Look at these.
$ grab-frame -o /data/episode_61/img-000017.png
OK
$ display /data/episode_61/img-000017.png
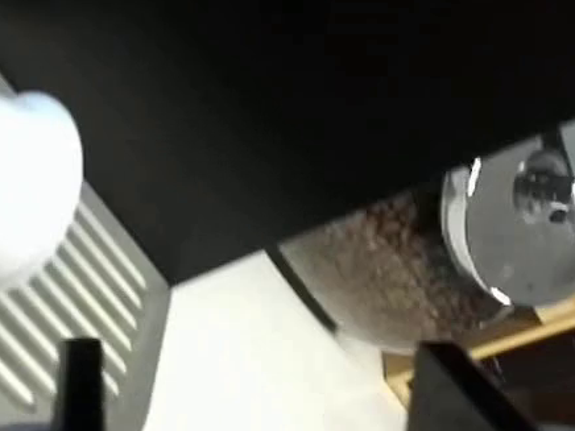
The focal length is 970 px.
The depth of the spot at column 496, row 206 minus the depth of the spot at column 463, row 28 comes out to 10 inches.
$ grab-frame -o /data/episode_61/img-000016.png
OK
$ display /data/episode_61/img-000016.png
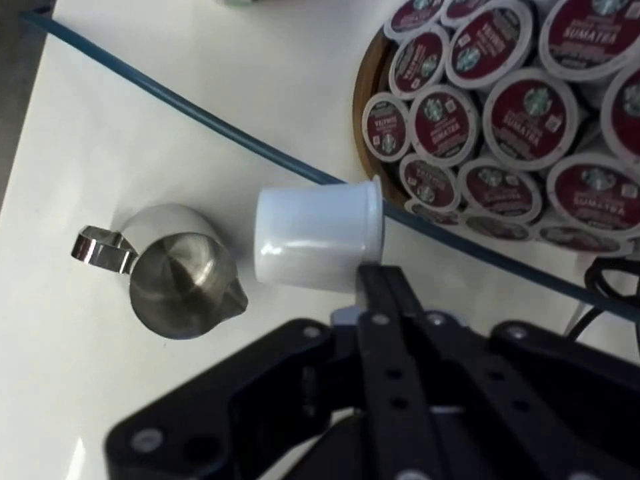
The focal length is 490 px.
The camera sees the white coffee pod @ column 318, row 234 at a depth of 7 inches.
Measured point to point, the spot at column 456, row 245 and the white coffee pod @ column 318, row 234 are 6 inches apart.
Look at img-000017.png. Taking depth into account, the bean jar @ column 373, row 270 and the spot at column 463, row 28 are 12 inches apart.
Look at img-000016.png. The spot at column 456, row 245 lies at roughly 12 inches from the camera.
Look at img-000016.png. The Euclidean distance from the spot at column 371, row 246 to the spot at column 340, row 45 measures 11 inches.
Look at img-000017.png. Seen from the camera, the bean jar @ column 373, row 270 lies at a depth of 23 inches.
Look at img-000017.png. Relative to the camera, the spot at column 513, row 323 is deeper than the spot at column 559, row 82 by 15 inches.
